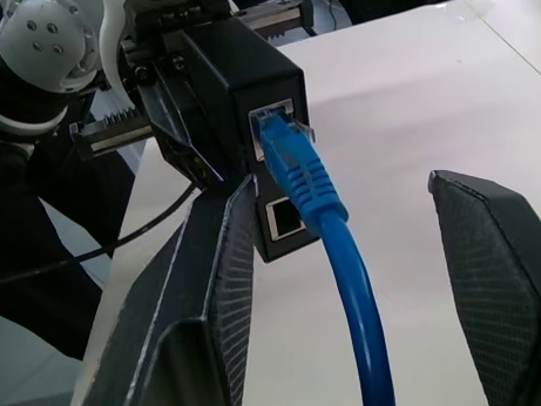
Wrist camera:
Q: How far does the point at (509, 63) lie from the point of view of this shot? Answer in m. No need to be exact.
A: 0.43m
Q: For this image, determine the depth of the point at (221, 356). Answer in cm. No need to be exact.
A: 7cm
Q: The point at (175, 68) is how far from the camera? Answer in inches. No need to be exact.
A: 6in
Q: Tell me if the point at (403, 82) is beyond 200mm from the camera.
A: yes
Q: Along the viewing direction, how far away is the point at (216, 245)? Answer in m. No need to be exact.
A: 0.07m
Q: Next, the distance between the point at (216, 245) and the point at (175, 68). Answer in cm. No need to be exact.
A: 10cm
